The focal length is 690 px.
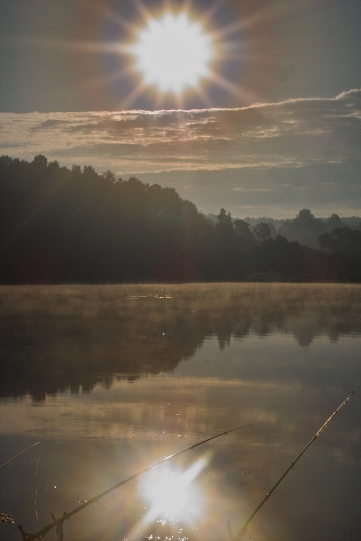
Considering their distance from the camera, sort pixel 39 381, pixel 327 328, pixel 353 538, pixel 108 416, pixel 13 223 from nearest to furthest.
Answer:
pixel 353 538 → pixel 108 416 → pixel 39 381 → pixel 327 328 → pixel 13 223

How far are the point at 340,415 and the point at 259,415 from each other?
1.18m

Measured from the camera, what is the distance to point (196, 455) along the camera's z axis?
312 inches

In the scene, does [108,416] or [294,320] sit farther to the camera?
[294,320]

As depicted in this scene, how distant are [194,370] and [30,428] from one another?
212 inches

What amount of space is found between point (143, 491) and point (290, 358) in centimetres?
923

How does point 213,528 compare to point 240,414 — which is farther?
point 240,414

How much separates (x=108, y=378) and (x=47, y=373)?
129 centimetres

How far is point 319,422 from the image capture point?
9500mm

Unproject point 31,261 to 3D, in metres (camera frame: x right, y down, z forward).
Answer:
(-16.88, -1.04, 78.06)

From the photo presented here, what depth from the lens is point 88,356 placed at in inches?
599

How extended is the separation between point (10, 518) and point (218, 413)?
4424 millimetres

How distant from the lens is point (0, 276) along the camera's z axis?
71.4 m

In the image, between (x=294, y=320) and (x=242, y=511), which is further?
(x=294, y=320)

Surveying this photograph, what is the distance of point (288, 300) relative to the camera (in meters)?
40.4

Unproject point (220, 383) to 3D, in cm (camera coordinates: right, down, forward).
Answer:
(71, 201, 1229)

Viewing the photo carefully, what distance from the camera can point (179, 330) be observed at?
21.0 meters

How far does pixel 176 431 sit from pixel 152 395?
7.68 feet

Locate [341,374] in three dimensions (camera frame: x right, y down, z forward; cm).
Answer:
(313, 203, 1338)

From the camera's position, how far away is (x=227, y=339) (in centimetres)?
1894

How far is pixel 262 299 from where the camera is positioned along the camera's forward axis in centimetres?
3991

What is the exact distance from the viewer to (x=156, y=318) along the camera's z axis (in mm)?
25172

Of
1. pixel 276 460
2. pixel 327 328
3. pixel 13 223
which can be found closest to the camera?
pixel 276 460
